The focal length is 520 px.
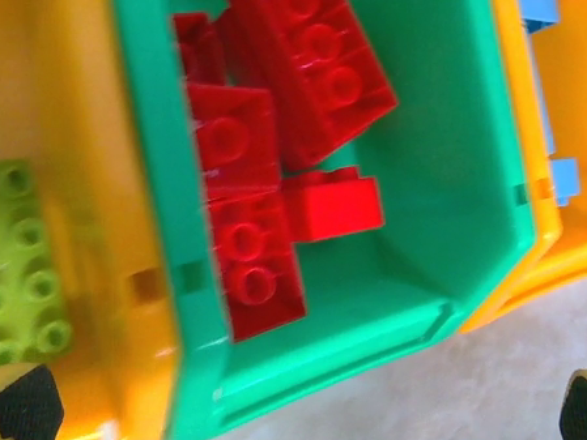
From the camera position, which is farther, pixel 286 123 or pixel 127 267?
pixel 286 123

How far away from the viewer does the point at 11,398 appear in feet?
0.272

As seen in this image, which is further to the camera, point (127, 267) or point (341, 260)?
point (341, 260)

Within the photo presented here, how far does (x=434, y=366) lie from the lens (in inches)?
9.84

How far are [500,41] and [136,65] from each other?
11.9cm

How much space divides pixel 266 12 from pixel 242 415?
0.420ft

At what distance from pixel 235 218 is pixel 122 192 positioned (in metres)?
0.070

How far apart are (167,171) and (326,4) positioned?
0.095m

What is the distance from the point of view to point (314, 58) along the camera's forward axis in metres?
0.170

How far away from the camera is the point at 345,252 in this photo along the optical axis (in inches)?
8.78

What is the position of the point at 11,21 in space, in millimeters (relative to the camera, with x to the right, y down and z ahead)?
(-93, -66, 168)

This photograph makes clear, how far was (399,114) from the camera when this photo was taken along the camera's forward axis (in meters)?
0.199

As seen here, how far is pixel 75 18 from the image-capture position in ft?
0.353

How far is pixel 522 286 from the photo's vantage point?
0.727ft

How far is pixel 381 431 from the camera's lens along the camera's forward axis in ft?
0.766

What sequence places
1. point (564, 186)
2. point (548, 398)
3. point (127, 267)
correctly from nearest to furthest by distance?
point (127, 267) → point (564, 186) → point (548, 398)

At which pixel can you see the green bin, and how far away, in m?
(456,84), 0.173 m

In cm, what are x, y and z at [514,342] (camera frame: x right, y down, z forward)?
(12.0, 6.6, 27.7)
